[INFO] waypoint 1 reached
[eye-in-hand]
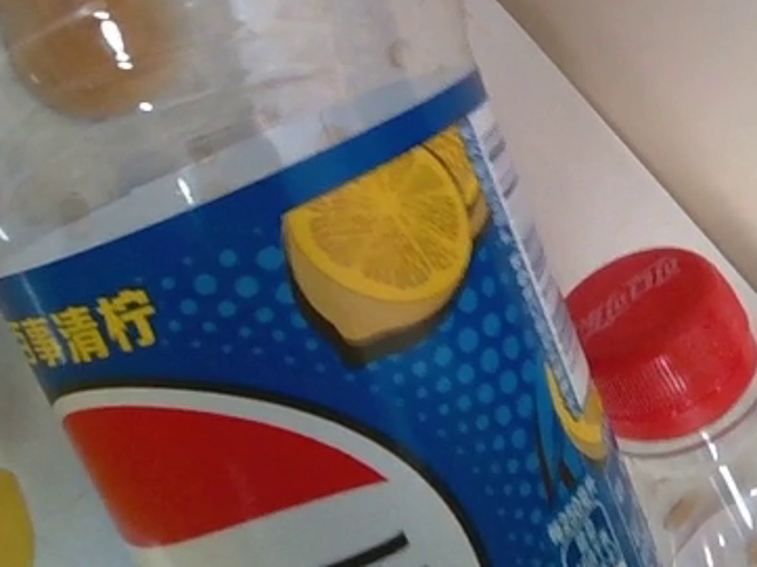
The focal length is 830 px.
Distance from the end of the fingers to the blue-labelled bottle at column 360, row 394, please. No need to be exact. 30 mm.
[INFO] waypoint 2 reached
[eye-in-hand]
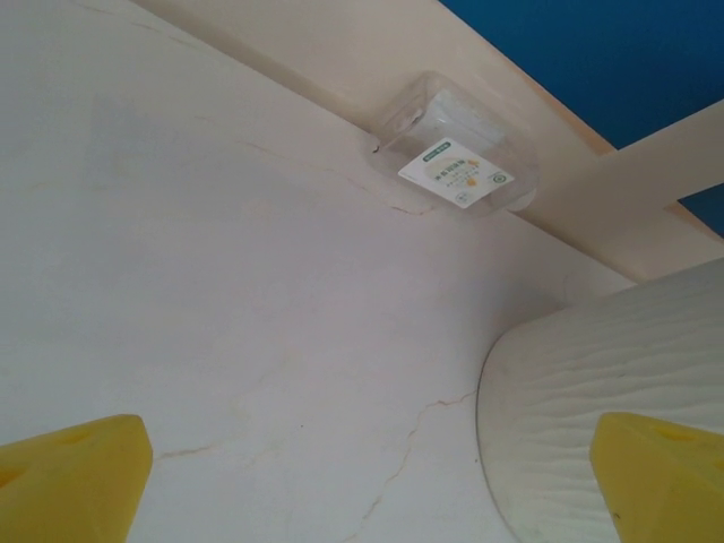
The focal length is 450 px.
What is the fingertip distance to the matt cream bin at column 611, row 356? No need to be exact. 244 mm.
